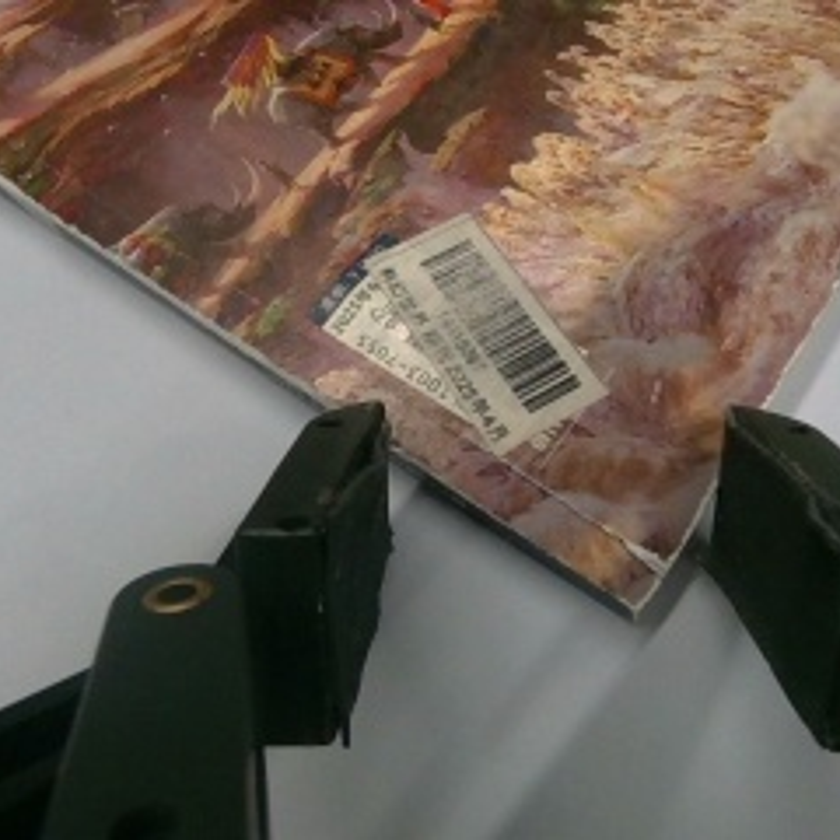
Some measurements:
The white barcode sticker seen at (x=491, y=334) sits 11.8 centimeters from the camera.
Width-wise, the white barcode sticker seen at (x=491, y=334) comes in at 2.0 centimeters.
